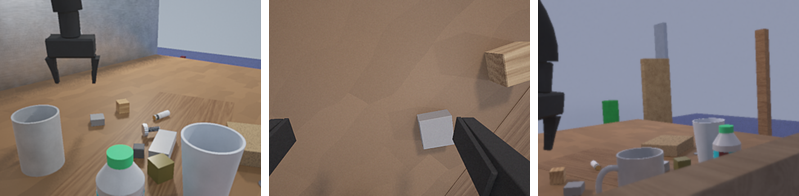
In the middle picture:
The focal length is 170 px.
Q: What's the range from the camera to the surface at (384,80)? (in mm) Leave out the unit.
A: 171
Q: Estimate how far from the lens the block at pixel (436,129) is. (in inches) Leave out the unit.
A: 6.7
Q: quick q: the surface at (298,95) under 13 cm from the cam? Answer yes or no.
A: no
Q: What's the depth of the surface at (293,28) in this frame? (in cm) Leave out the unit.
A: 15.3
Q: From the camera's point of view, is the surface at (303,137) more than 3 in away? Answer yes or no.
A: yes
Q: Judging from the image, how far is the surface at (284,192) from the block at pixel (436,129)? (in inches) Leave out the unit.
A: 8.5
